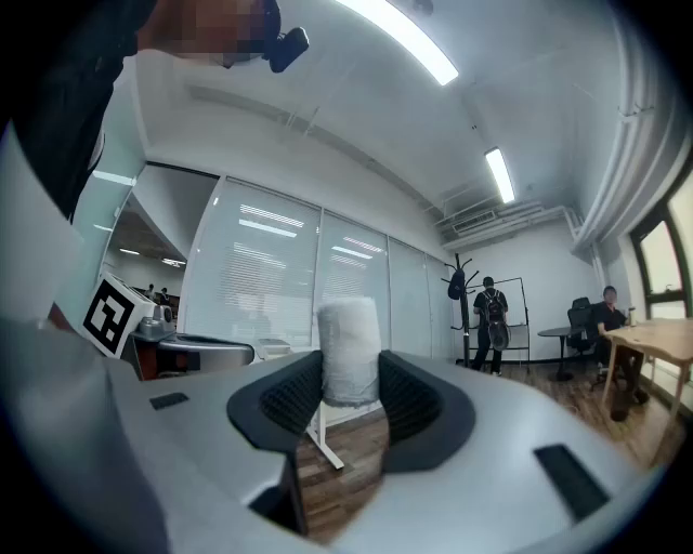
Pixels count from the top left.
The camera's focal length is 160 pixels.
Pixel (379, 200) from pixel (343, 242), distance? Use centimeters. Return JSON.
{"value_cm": 114}

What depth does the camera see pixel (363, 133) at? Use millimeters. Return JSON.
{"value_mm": 1778}

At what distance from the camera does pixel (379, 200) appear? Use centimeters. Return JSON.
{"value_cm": 249}

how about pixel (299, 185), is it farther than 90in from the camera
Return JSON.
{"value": false}

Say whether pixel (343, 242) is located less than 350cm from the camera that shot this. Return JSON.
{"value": true}

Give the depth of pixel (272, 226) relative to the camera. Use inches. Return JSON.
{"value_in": 58}

